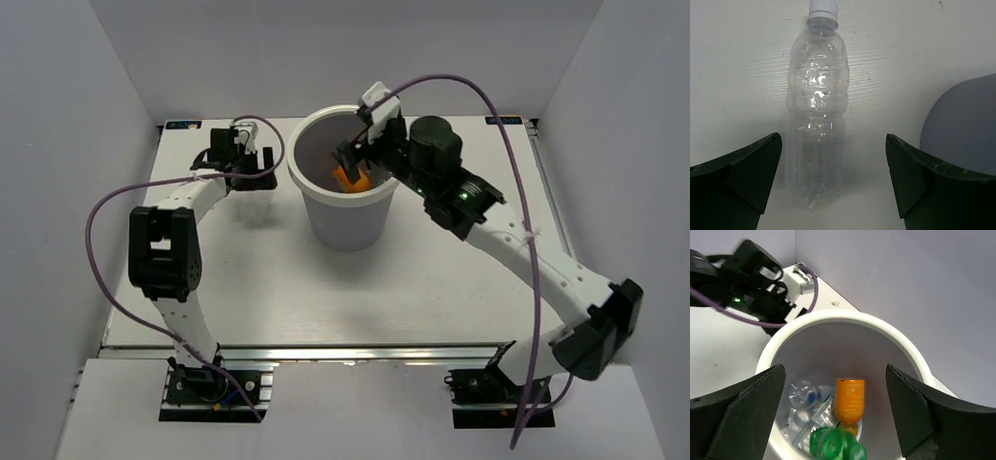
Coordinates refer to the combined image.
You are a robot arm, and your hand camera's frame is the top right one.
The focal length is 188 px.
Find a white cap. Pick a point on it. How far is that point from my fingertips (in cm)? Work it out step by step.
Where the fingertips would meet: at (832, 137), depth: about 14.9 cm
White cap: at (823, 8), depth: about 18.2 cm
Forward = object depth - fingertip depth = 18.2 - 14.9 = 3.3 cm
Right of the fingertips: about -1.0 cm
Down from the fingertips: about -12.2 cm
Distance = sqrt(forward^2 + right^2 + down^2) = sqrt(3.3^2 + (-1.0)^2 + (-12.2)^2) = 12.7 cm
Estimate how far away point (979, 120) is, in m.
0.169
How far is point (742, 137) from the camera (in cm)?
22.1
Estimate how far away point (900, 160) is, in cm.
11.1
